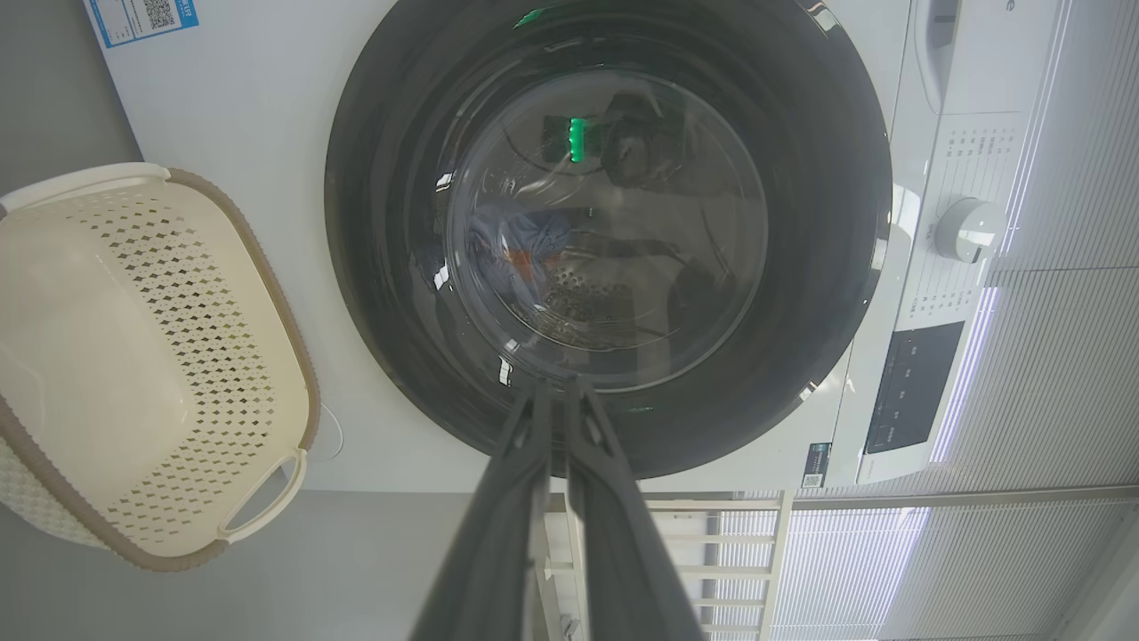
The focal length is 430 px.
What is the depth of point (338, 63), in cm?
35.8
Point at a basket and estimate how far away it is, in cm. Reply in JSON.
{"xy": [177, 294], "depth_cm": 42.4}
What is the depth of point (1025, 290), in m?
0.565
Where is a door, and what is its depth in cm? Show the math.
Position in the image: (800, 223)
Edges: (328, 239), (875, 239)
Apparent span = 875 - 328 = 547 px
Actual span ≈ 46.9 cm
Depth = focal length × actual span / apparent span = 430 × 46.9 / 547 = 36.9 cm
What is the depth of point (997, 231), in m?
0.371
